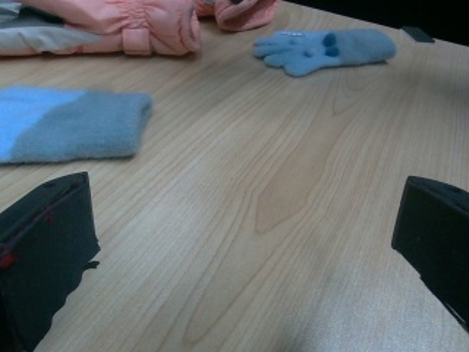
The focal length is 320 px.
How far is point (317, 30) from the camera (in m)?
0.360
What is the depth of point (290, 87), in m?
0.258
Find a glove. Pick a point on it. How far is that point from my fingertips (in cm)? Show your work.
Where the fingertips would meet: at (241, 197), depth ≈ 11.4 cm
Glove: at (304, 52), depth ≈ 29.1 cm
Ahead = object depth − fingertip depth = 29.1 − 11.4 = 17.7 cm
Right of the fingertips ≈ 7.3 cm
Down from the fingertips ≈ -12.2 cm
Total distance = √(ahead² + right² + down²) = √(17.7² + 7.3² + (-12.2)²) = 22.7 cm
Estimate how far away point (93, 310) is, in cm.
12.0
